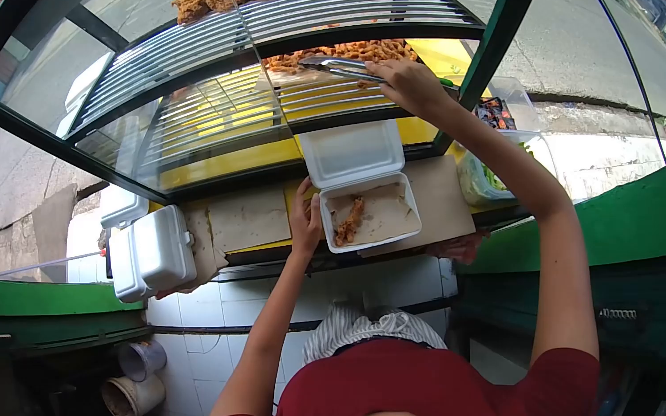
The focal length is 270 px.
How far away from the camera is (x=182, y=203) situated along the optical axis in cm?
59.4

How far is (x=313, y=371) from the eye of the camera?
26.1 cm

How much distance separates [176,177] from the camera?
22.88 inches

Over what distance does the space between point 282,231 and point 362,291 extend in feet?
2.98

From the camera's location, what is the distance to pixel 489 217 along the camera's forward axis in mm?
620

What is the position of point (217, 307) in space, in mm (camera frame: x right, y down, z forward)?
(-653, 570, 1386)

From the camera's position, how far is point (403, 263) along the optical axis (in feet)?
4.24

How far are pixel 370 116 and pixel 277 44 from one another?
0.23 m

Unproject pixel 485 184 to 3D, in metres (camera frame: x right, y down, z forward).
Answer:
(0.285, -0.046, 0.453)

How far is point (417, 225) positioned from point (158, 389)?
5.982ft

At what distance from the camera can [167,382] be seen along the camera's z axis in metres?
1.26

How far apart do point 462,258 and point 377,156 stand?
447 millimetres

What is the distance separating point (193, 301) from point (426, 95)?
157.1 cm

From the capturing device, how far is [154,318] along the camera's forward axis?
4.539 ft

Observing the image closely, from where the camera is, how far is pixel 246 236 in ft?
1.86

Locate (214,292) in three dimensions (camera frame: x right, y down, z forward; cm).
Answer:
(-66.9, 47.9, 138.9)

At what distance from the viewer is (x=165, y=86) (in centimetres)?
28.0

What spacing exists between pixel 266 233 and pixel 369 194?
0.23 m
